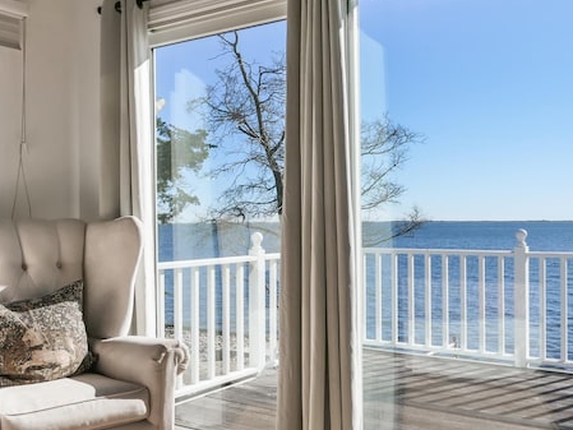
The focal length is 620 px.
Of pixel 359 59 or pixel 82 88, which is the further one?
pixel 82 88

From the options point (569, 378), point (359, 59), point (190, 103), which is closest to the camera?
point (569, 378)

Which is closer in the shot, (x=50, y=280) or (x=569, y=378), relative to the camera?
(x=569, y=378)

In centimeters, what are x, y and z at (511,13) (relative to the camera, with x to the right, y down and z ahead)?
(80, -72, 221)

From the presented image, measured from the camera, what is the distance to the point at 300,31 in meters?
2.48

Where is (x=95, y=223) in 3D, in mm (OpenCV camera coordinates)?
(-884, 42, 2877)

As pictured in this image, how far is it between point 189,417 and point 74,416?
107 cm

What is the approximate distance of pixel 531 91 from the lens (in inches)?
85.7

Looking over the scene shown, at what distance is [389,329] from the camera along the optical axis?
2.46m

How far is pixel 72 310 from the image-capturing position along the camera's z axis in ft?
8.15

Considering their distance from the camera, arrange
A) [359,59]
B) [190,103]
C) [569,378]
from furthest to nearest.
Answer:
[190,103] > [359,59] > [569,378]

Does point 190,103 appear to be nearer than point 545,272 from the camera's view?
No

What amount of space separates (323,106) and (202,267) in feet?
3.49

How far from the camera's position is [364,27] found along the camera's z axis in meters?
2.50

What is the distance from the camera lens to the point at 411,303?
2.42 m

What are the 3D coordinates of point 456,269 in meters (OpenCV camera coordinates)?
(0.64, 0.21, 2.31)

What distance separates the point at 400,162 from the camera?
244 cm

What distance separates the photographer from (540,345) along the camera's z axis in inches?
84.7

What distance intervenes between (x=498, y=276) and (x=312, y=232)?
0.70 m

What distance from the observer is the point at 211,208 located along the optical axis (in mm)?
2967

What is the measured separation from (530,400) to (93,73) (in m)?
2.62

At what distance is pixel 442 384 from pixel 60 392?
1398 mm

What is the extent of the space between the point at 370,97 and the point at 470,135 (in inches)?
17.0
